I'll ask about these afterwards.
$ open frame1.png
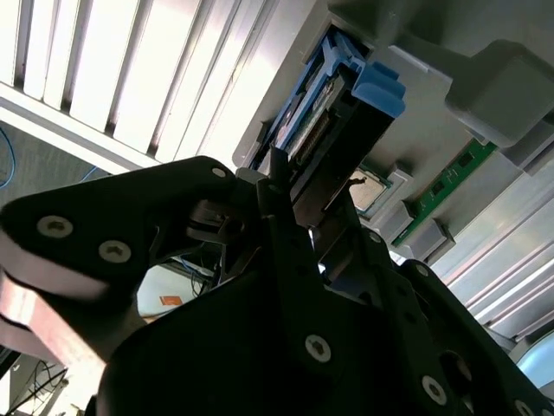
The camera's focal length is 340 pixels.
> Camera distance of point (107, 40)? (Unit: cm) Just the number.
25.8
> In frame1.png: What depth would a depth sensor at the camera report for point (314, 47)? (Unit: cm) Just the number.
20.8
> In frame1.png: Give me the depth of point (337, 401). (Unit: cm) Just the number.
6.2
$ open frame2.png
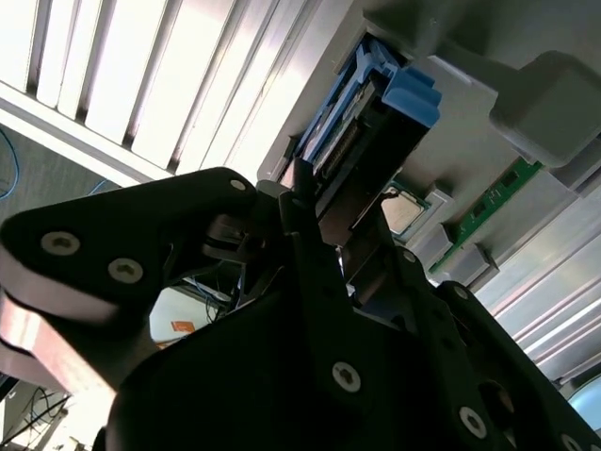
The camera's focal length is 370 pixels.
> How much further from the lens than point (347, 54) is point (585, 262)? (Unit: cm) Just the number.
7.0
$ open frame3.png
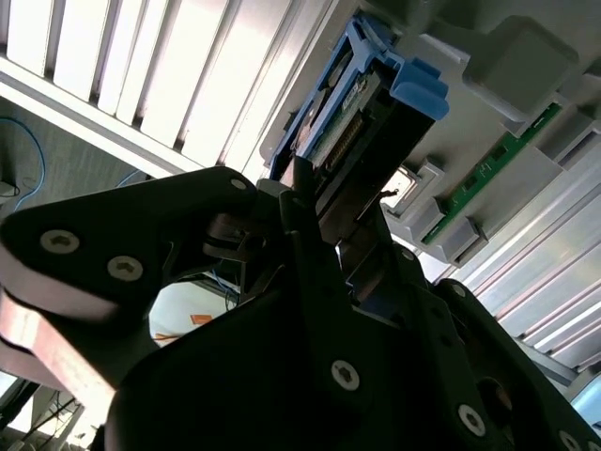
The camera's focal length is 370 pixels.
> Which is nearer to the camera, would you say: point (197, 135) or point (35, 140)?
point (197, 135)
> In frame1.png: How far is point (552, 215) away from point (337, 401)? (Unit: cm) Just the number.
33.0
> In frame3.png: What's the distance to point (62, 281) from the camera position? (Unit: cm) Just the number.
6.2
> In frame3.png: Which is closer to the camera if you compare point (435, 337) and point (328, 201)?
point (435, 337)
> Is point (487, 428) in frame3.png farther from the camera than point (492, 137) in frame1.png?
no
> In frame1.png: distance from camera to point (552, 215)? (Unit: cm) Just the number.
29.7
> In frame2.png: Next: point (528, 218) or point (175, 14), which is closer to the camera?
point (175, 14)
